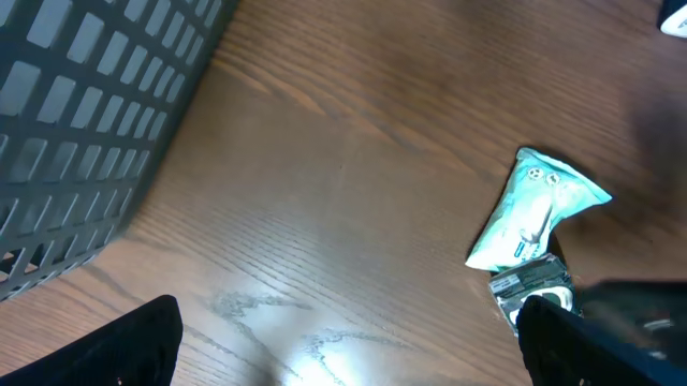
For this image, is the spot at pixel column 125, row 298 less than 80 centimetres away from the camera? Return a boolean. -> true
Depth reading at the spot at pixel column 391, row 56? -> about 33.7 centimetres
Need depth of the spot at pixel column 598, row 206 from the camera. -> about 33.8 centimetres
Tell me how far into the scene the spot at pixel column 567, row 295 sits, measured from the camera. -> about 28.4 centimetres
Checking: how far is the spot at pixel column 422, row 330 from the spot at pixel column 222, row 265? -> about 20.8 centimetres
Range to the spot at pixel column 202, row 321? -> about 34.7 centimetres
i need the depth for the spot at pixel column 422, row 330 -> about 34.4 centimetres
